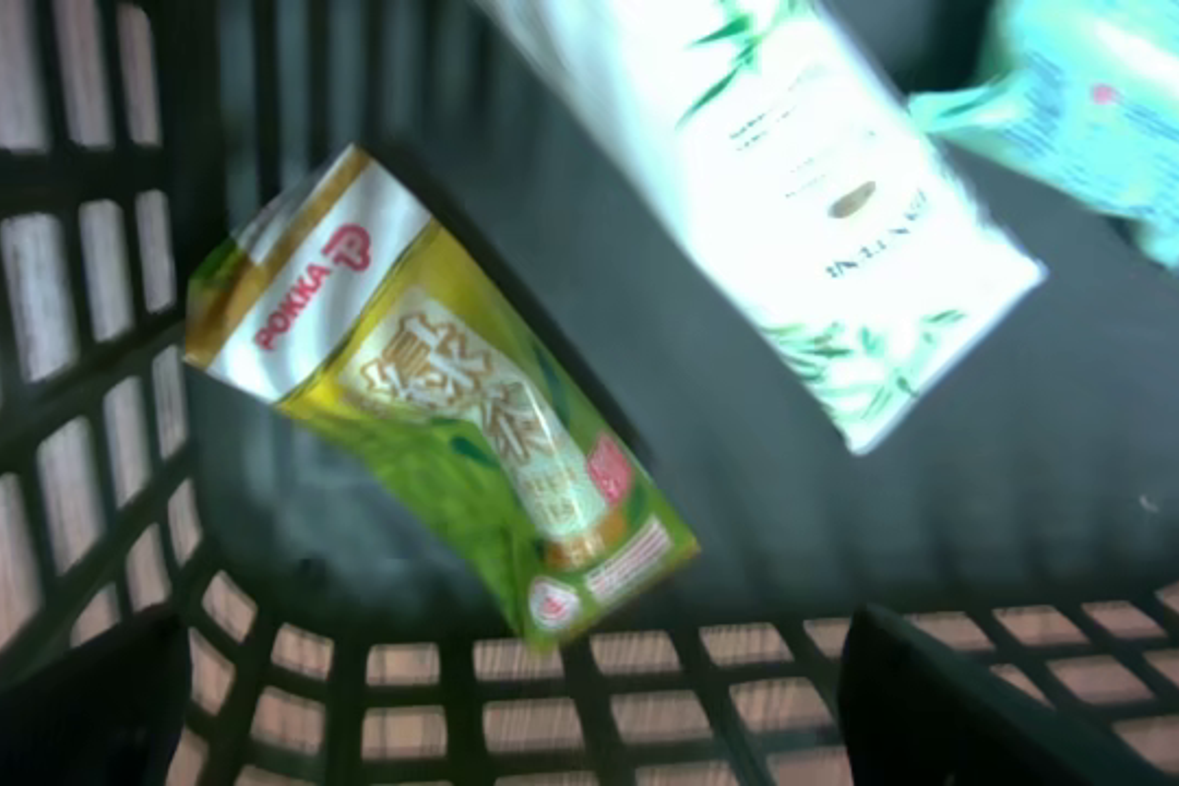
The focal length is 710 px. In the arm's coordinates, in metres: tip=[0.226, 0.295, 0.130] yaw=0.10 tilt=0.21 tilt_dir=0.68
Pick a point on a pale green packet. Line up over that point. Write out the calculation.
Pale green packet: pixel (1079, 112)
Where the gripper would land: (442, 431)
Gap right in the image: about 0.167 m
Gap up in the image: about 0.074 m
Image right, in the arm's axes = (cos(yaw), sin(yaw)) = (cos(0.10), sin(0.10)) = (0.995, 0.100)
Image up, in the arm's axes = (-sin(yaw), cos(yaw)) = (-0.100, 0.995)
Move = gap right * image right + gap up * image up = 0.167 * (0.995, 0.100) + 0.074 * (-0.100, 0.995) = (0.159, 0.090) m
New position = tip + move = (0.226, 0.295) + (0.159, 0.090) = (0.385, 0.385) m
Distance to move = sqrt(0.159^2 + 0.090^2) = 0.183 m
Lined up before the move (within 0.02 m)? 0.183 >= 0.02, so no
